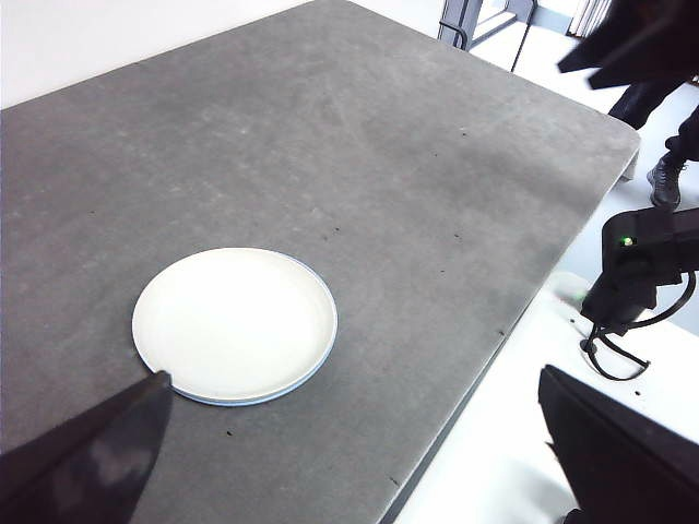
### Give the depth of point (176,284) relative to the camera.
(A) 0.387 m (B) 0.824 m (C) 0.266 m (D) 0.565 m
(D)

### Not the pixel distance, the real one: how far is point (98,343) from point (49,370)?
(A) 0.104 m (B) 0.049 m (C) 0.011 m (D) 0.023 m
(B)

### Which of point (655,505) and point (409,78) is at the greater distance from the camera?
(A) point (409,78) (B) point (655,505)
(A)

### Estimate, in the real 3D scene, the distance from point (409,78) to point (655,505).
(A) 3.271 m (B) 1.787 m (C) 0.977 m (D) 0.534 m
(C)

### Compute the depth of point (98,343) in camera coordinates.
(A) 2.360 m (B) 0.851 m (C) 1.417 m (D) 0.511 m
(D)

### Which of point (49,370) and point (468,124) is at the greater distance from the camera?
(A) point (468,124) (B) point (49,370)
(A)

